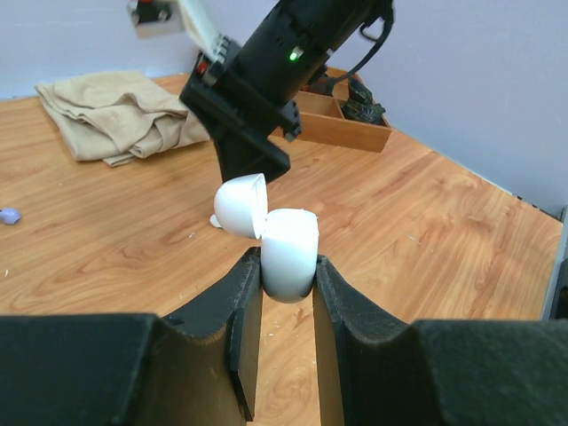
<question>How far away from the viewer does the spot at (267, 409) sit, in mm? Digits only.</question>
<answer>270</answer>
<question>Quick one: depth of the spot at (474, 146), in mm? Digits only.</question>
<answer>736</answer>
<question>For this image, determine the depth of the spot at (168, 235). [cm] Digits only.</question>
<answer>37.5</answer>
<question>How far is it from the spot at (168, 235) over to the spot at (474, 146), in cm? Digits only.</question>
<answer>66.1</answer>
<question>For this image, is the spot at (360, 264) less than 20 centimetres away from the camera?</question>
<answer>no</answer>
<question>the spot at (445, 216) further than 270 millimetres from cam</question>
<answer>yes</answer>
